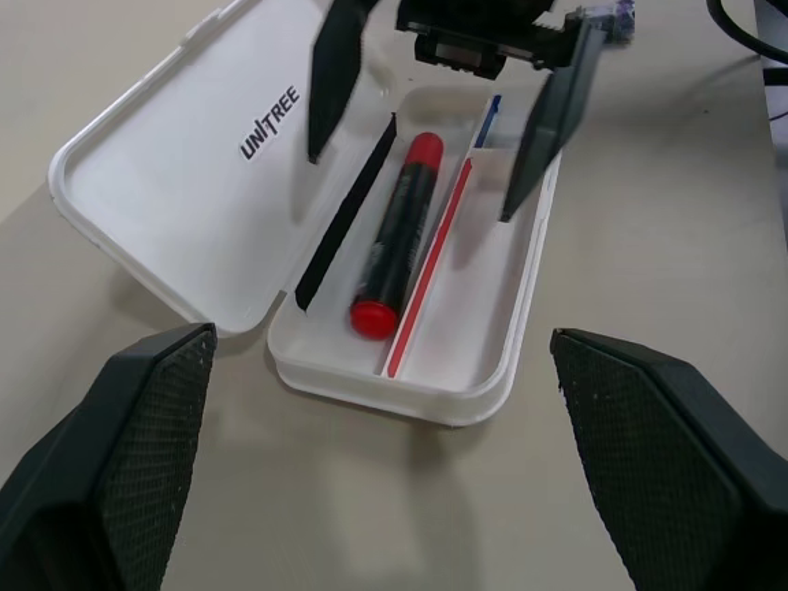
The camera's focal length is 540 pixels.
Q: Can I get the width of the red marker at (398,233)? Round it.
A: The red marker at (398,233) is roughly 2 cm across.
